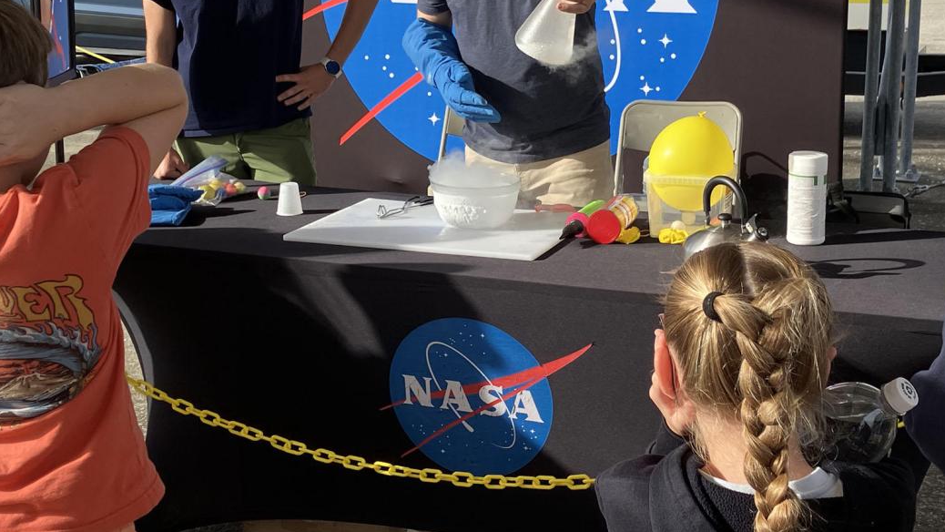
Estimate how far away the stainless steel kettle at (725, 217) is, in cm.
291.0
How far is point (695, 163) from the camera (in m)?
3.115
